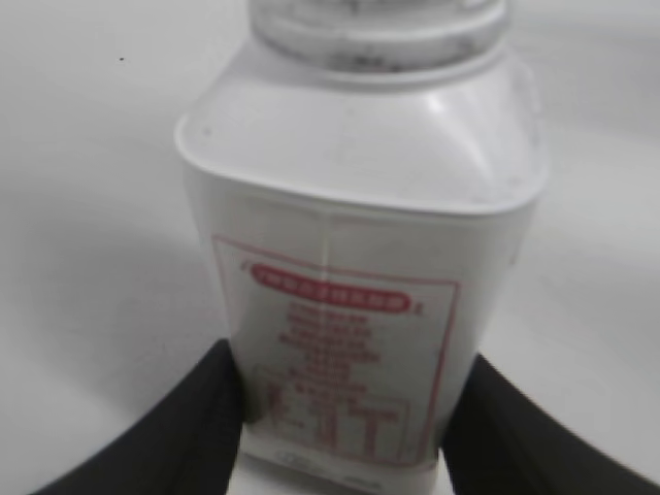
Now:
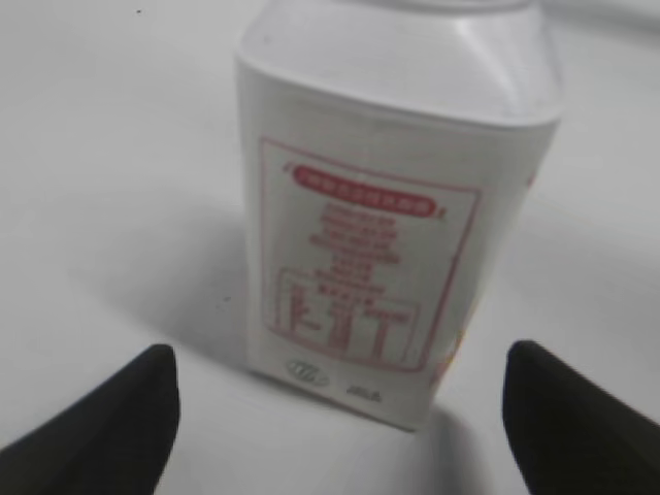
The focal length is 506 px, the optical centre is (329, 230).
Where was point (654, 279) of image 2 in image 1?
out of view
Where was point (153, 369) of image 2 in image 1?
on the gripper
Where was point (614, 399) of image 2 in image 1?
on the gripper
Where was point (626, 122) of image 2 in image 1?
[632, 109]
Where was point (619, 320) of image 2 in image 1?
[646, 326]
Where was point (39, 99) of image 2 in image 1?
[25, 148]
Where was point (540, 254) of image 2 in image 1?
[556, 261]
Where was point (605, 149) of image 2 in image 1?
[613, 140]
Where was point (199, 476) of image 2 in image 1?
out of view
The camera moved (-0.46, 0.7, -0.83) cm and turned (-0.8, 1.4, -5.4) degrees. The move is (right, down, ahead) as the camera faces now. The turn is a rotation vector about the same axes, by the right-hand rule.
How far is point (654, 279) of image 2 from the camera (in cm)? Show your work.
In image 1: out of view, so can't triangulate
Depth by eye ≈ 19.4 cm
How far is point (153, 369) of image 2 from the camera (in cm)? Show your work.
In image 1: it moves with the camera, so can't triangulate
Depth by eye ≈ 10.4 cm
